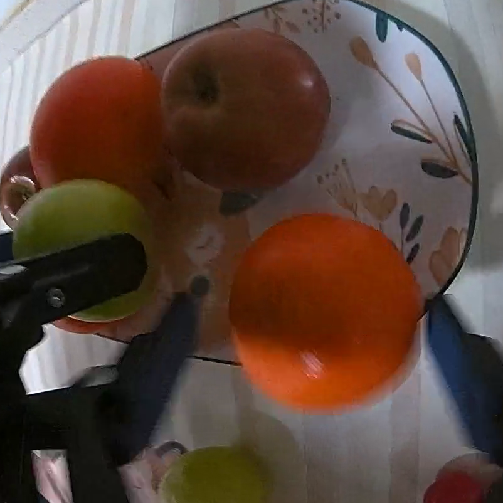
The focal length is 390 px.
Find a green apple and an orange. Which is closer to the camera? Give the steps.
Green apple: at (216, 492), depth ~ 13.7 cm
Orange: at (323, 302), depth ~ 8.7 cm
Comparison: 8.7 < 13.7
Closer: orange
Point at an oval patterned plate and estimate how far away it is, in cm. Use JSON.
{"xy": [393, 164], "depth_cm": 15.2}
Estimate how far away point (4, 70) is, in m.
0.346
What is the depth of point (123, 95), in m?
0.150
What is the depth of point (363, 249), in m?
0.094
